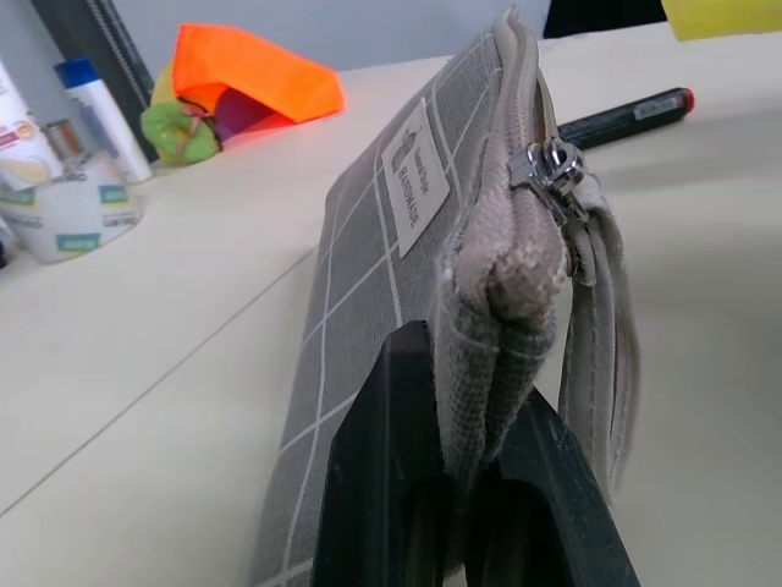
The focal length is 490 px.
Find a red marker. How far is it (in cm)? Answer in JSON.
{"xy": [628, 116], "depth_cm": 28.7}
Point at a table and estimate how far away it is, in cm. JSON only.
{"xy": [158, 354], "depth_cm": 24.1}
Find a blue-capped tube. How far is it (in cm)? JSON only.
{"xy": [104, 116], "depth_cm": 50.1}
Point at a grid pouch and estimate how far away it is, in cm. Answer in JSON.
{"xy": [379, 281], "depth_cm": 14.7}
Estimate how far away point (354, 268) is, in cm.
16.8
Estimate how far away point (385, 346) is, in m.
0.08
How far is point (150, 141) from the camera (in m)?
0.52
